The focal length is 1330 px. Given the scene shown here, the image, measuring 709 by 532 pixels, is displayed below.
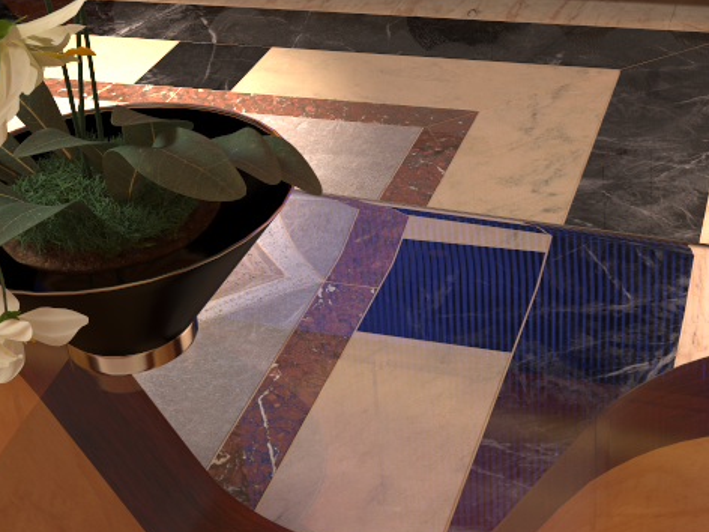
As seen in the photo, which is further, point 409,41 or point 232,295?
point 409,41

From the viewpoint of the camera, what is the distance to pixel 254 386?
45.9 inches

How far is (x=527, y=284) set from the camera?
4.16 ft

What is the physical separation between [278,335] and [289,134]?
1476mm

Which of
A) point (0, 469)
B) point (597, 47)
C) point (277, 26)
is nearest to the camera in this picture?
point (0, 469)

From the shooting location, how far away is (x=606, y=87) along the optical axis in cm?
274

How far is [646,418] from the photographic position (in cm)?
109

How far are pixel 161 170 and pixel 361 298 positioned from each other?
1.14ft

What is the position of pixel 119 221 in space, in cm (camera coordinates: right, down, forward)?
(-19, -4, 109)

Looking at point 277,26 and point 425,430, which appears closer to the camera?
point 425,430

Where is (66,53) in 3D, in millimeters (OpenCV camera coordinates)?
(-185, -136, 843)

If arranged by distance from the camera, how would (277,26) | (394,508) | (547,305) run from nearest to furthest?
(394,508) → (547,305) → (277,26)

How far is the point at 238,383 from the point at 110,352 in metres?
0.11

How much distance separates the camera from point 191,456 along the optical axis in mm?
1096

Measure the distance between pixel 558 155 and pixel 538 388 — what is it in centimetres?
142

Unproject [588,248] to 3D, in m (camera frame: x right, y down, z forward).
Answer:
(0.23, -0.02, 1.31)

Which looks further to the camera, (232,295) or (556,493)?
(232,295)

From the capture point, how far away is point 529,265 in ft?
4.25

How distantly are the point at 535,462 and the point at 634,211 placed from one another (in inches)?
52.2

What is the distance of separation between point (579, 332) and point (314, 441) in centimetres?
26

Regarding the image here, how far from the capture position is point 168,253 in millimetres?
1112

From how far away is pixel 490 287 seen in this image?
1.27m

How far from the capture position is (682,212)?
7.55 feet
